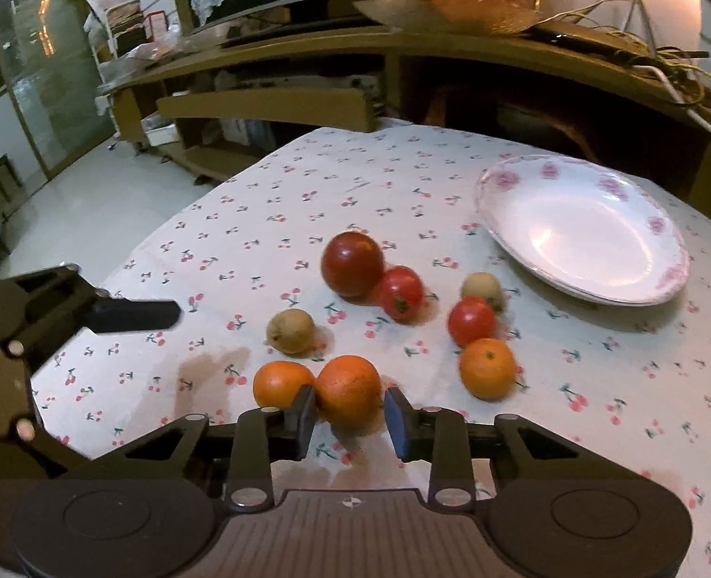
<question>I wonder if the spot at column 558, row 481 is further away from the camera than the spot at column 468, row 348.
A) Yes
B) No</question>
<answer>B</answer>
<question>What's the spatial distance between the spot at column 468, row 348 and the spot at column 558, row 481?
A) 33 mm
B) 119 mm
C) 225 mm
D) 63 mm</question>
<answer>B</answer>
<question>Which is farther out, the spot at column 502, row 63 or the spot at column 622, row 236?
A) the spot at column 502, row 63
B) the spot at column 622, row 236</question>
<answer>A</answer>
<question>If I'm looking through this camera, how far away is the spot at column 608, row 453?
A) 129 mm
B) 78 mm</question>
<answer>A</answer>
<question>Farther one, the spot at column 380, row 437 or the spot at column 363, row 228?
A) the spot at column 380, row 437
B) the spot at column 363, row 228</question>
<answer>B</answer>
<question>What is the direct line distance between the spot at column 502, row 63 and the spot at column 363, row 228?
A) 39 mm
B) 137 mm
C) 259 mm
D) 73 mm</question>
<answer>C</answer>
